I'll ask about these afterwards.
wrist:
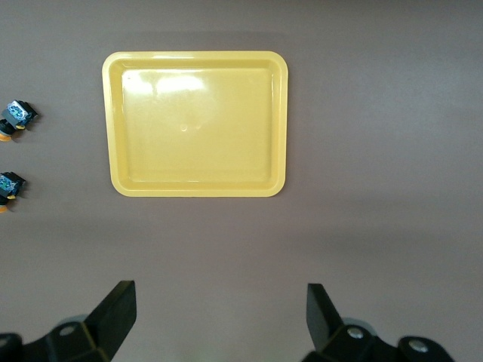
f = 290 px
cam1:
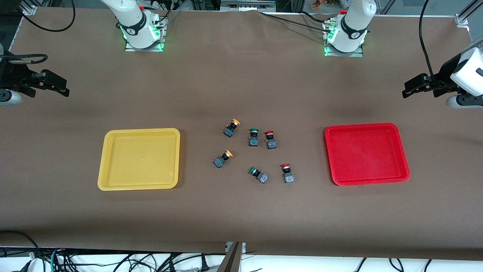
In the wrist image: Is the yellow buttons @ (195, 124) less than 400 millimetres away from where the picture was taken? No.
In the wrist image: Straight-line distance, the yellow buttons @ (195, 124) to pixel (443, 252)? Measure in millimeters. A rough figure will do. 582
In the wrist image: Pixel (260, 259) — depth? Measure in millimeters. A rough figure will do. 618
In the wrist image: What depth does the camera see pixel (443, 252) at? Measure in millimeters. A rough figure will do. 611
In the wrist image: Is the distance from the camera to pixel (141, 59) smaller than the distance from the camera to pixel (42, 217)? Yes.
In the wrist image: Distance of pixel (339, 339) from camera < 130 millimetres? Yes.
